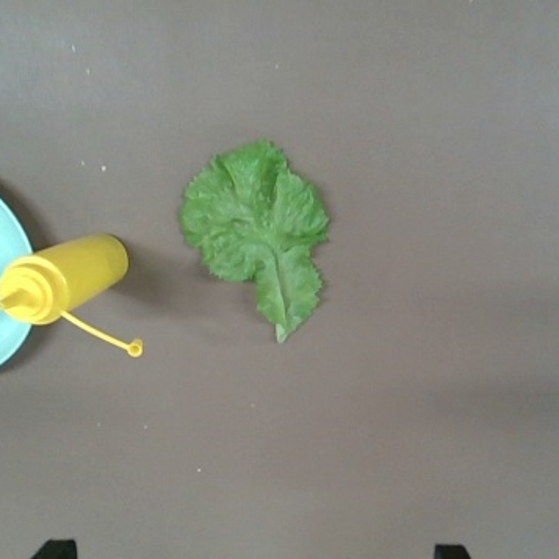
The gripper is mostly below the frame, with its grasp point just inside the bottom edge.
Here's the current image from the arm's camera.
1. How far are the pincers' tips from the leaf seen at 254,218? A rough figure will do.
Around 39 centimeters to the leaf seen at 254,218.
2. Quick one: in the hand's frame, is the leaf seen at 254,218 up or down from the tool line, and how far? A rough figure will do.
It's 12 centimeters up.
